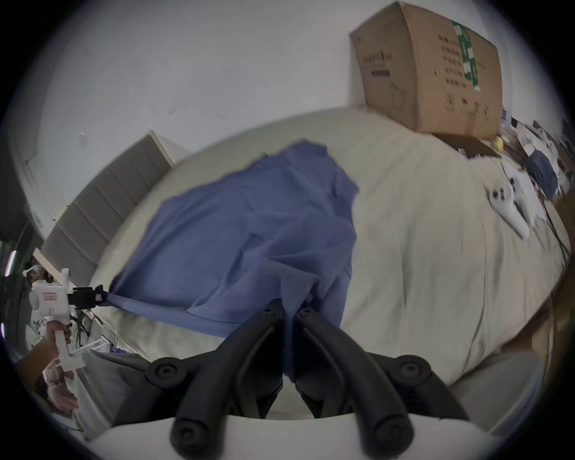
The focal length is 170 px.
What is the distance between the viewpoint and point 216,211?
0.35m

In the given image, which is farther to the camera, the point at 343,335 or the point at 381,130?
the point at 381,130

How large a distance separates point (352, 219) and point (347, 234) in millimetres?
37

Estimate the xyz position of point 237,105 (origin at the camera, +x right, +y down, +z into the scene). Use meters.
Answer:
(-0.321, -0.804, 0.874)

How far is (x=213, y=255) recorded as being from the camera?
10.48 inches

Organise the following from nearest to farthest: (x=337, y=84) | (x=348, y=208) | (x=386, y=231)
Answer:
(x=386, y=231) < (x=348, y=208) < (x=337, y=84)

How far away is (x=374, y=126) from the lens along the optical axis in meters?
0.49

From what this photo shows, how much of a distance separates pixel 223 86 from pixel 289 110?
1.509ft

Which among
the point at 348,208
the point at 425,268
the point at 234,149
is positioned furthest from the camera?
the point at 234,149

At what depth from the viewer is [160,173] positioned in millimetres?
1025

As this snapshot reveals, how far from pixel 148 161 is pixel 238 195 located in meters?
1.14

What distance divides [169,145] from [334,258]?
150.9 centimetres

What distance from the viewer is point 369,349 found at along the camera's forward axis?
0.429 feet

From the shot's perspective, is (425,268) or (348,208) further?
(348,208)

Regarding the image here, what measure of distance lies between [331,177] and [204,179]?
1.525 ft

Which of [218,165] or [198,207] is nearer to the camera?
[198,207]

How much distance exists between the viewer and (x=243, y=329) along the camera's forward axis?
7.2 centimetres

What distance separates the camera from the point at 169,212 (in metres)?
0.44

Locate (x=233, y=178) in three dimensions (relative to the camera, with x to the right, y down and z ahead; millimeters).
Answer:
(-145, -141, 430)

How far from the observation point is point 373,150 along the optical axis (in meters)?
0.37

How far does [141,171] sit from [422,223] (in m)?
1.43

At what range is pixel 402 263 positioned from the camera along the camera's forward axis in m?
0.18

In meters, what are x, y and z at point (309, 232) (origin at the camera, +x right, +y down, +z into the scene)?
(0.030, 0.003, 0.232)
